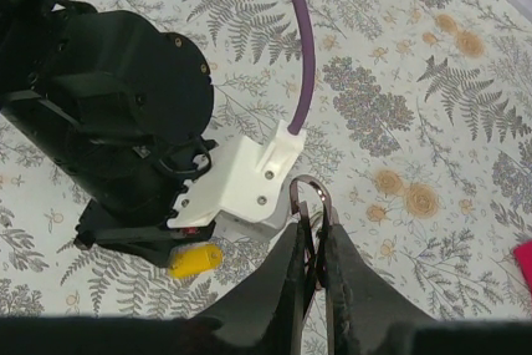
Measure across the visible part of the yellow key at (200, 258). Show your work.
Real span ≈ 4.8 cm
Edge pixels: (169, 268), (221, 252)
Span in pixels = √((221 - 169)² + (268 - 252)²) = 54 px
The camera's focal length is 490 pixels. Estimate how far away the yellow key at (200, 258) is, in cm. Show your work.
Depth = focal length × real span / span in pixels = 490 × 4.8 / 54 = 43.6 cm
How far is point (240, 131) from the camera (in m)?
0.50
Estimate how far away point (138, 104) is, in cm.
22.3
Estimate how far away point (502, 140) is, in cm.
58.1
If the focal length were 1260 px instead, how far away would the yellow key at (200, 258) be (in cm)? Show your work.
Depth = focal length × real span / span in pixels = 1260 × 4.8 / 54 = 112.0 cm
